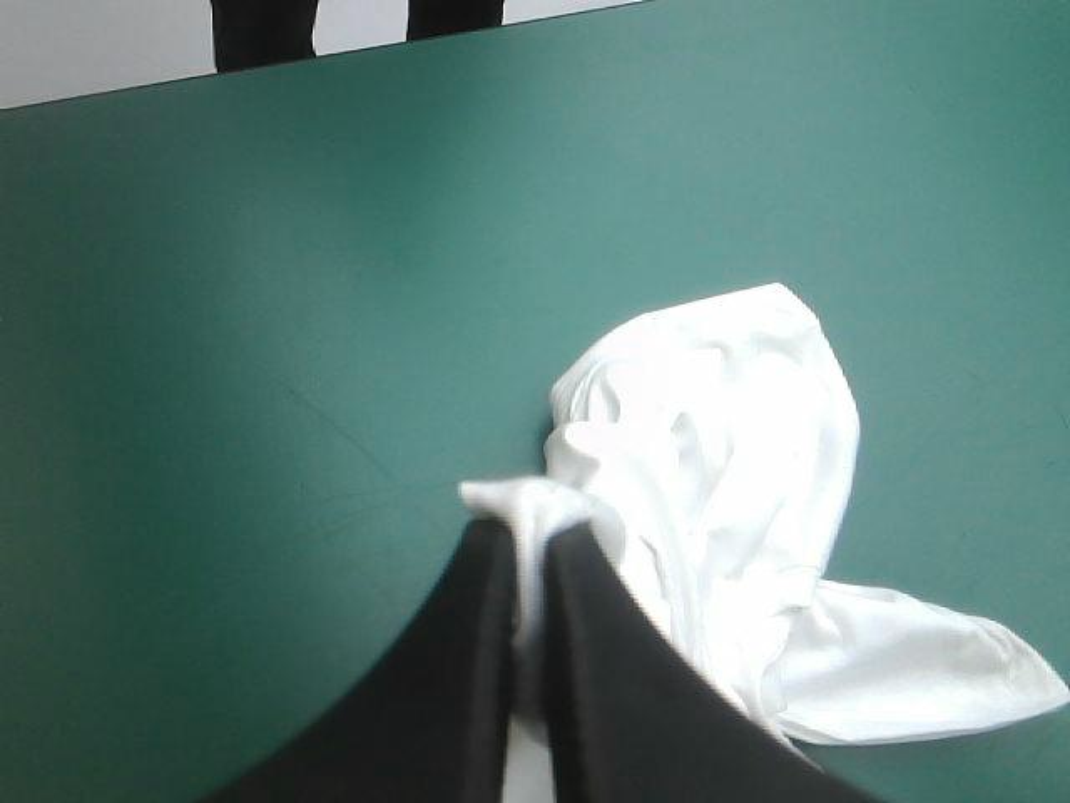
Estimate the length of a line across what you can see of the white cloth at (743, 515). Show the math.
Physical size ~ 23.4 cm
Opposite edges: (688, 304), (802, 738)
Apparent size = sqrt((802 - 688)**2 + (738 - 304)**2) = 449 px
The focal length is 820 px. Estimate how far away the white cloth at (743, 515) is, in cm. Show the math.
Distance = focal length * physical size / apparent size = 820 * 23.4 / 449 = 42.7 cm
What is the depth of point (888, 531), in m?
0.447
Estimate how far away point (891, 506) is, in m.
0.454
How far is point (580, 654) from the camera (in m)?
0.082
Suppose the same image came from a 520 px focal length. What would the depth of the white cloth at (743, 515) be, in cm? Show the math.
Distance = focal length * physical size / apparent size = 520 * 23.4 / 449 = 27.1 cm
